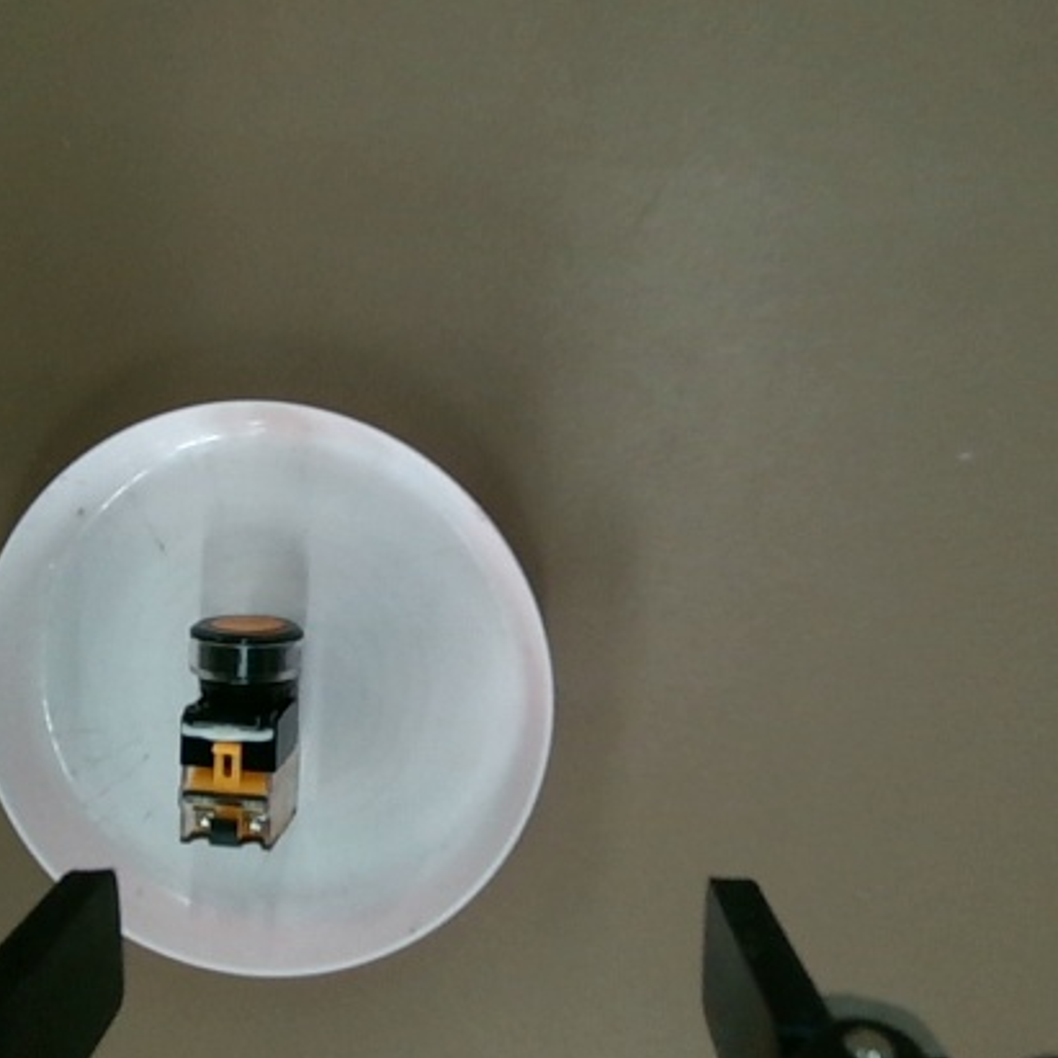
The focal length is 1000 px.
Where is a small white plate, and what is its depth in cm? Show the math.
Position in the image: (220, 508)
Edge pixels: (32, 504), (495, 869)
Size in the image = sqrt((495 - 32)**2 + (869 - 504)**2) = 590 px
Physical size ~ 18.5 cm
Distance from the camera = focal length * physical size / size in the image = 1000 * 18.5 / 590 = 31.4 cm
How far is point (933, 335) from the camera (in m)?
0.306
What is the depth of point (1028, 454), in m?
0.308
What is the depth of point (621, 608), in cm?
32.2
